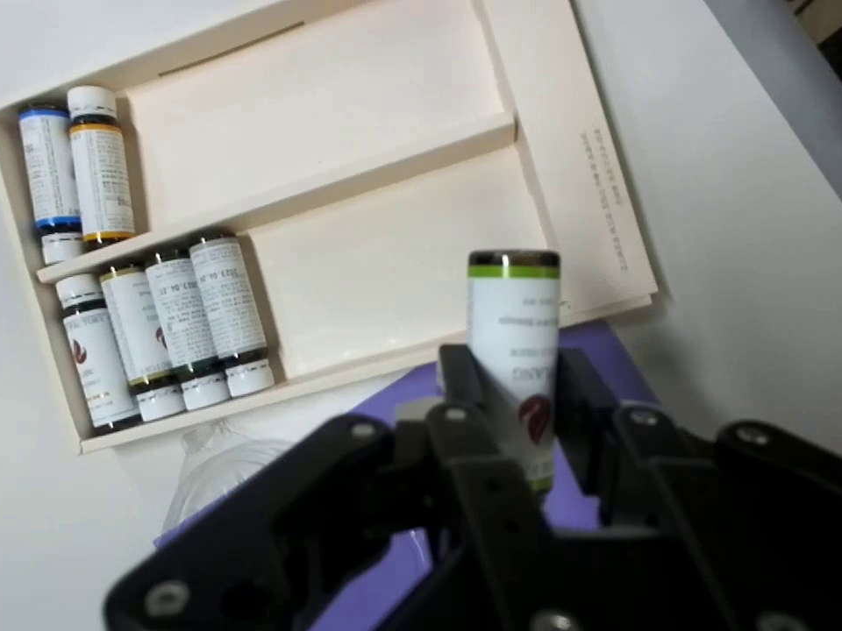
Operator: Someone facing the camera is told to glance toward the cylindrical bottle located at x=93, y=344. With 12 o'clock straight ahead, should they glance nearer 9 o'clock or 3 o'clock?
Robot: 3 o'clock
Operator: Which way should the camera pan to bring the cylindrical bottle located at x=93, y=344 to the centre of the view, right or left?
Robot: left
